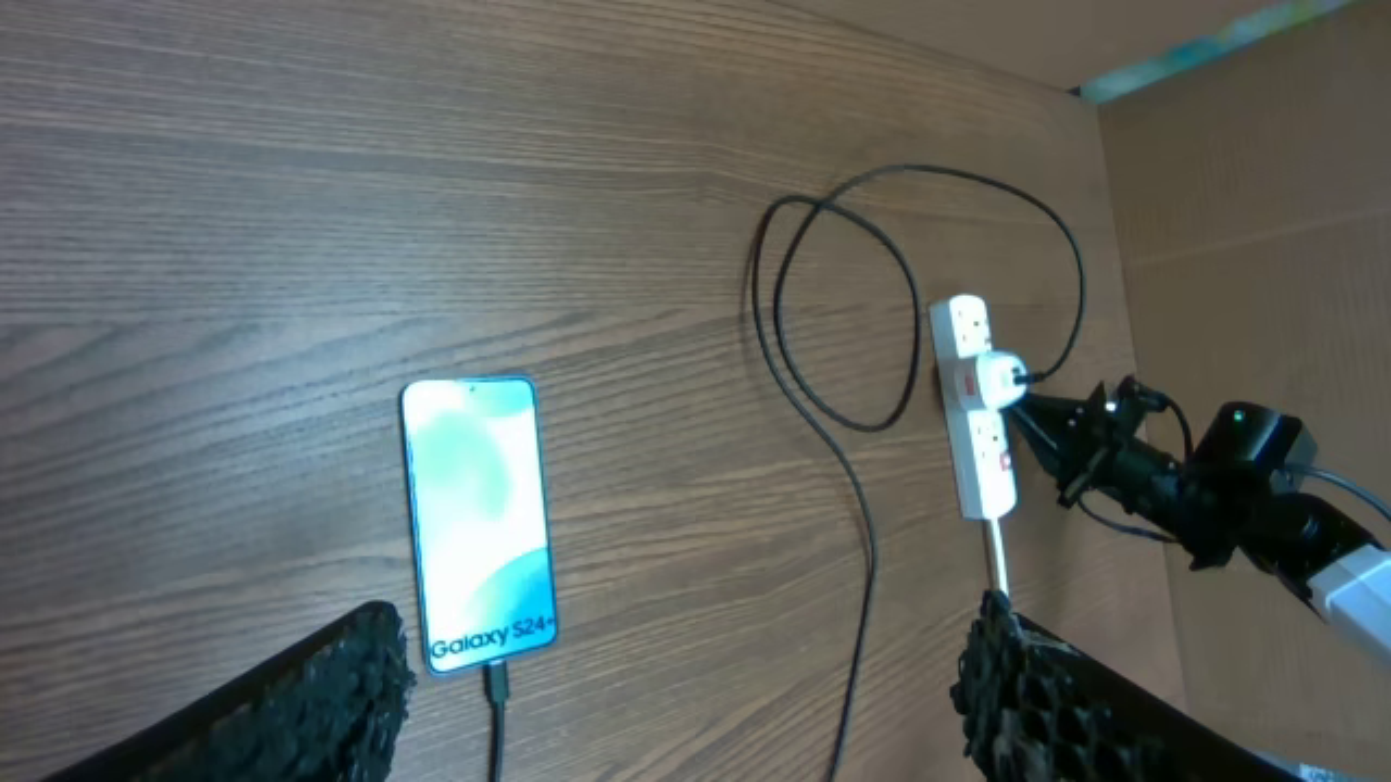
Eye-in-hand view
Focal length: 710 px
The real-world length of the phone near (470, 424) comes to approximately 15.6 centimetres.
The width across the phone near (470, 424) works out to 7.2 centimetres.
